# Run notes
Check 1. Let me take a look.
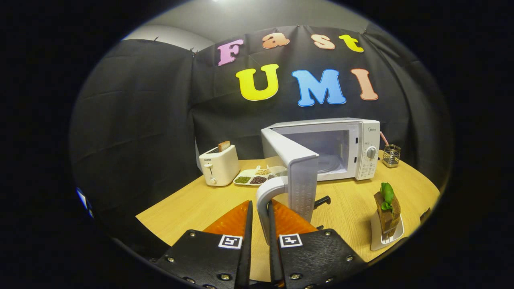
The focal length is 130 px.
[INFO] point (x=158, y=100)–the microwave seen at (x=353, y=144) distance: 1.10 meters.
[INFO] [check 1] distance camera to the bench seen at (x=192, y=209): 0.36 meters.
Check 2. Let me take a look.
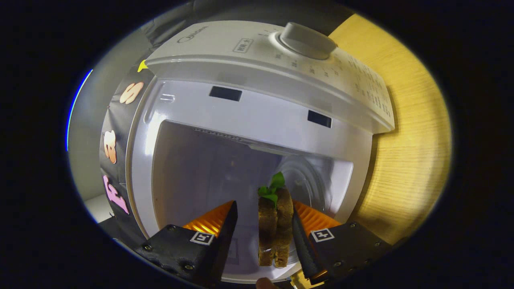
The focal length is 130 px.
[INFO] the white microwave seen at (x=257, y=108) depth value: 0.09 meters.
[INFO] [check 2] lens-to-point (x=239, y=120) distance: 0.09 meters.
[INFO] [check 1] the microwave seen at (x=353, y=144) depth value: 0.36 meters.
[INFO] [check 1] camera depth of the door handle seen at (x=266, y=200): 0.13 meters.
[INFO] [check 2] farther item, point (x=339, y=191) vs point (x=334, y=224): Point (x=339, y=191).
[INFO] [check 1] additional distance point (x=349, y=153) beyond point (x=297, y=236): 0.31 meters.
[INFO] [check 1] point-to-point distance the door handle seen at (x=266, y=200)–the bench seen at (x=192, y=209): 0.37 meters.
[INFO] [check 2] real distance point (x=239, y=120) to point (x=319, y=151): 0.07 meters.
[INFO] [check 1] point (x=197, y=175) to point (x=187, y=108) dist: 0.65 meters.
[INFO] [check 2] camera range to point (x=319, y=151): 0.10 meters.
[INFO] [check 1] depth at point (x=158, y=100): 0.63 meters.
